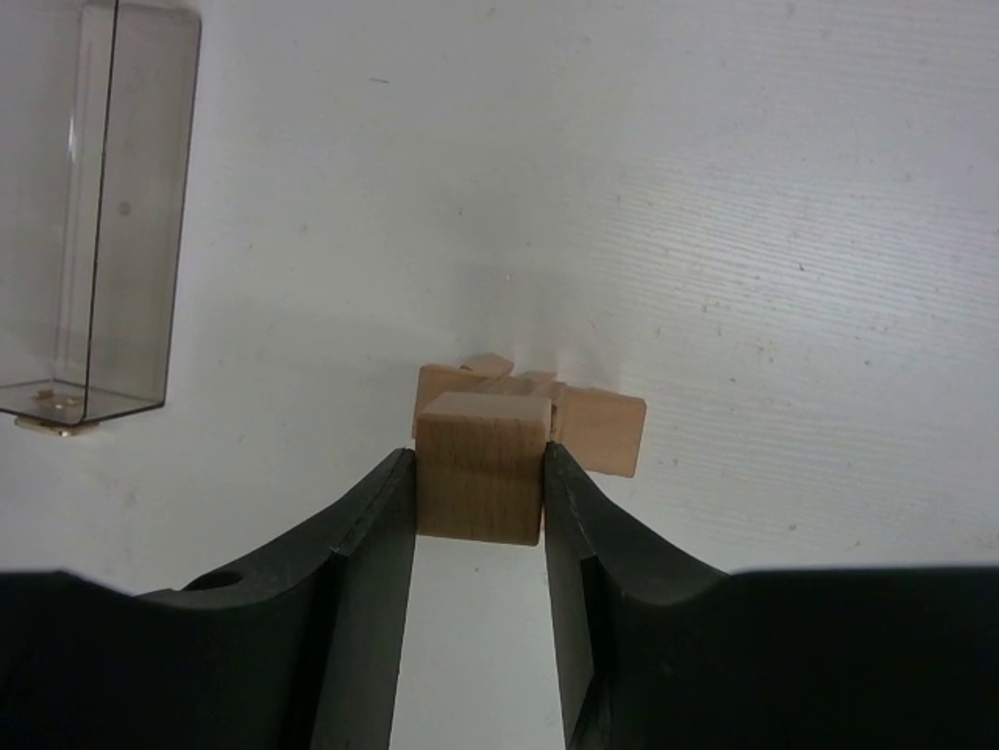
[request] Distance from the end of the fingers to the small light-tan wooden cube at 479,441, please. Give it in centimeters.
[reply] Approx. 0.9 centimeters
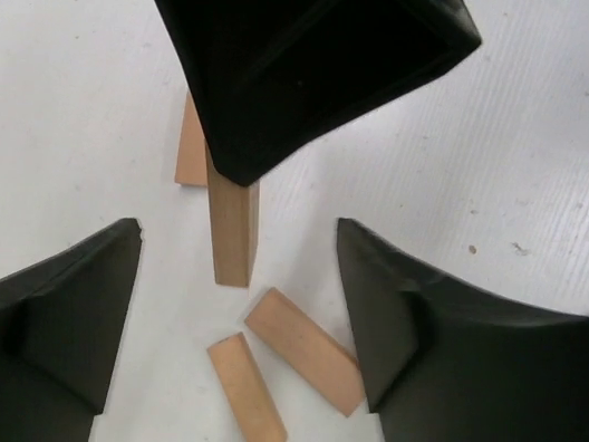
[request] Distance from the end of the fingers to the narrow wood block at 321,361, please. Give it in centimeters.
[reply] Approx. 17.3 centimeters
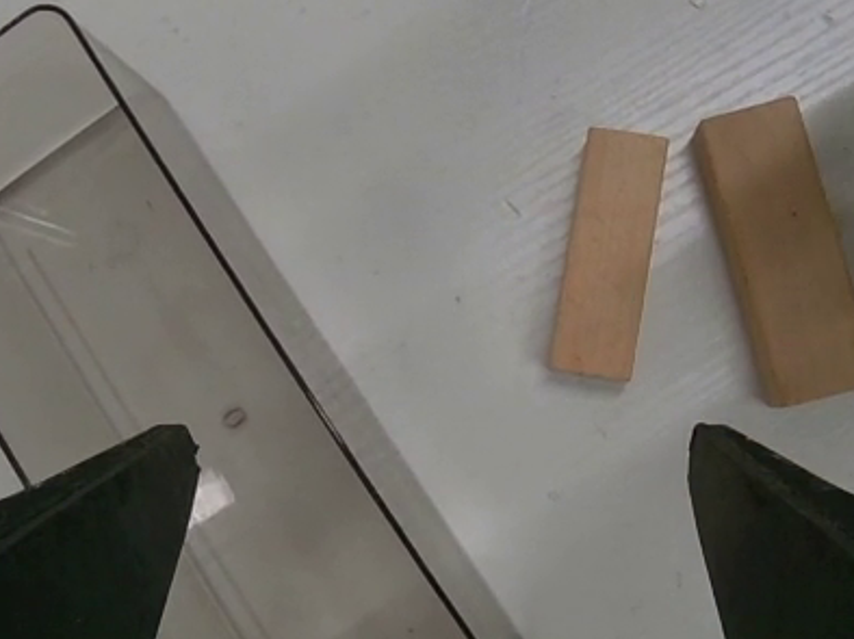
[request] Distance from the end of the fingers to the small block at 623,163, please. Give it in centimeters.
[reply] Approx. 13.8 centimeters
